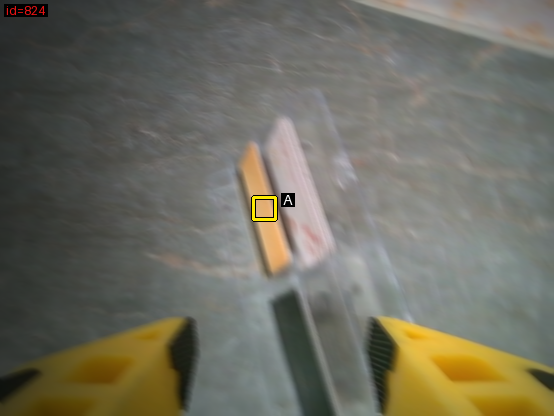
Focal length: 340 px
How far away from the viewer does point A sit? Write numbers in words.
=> Twenty-three centimetres
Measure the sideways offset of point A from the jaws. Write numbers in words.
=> One centimetre left
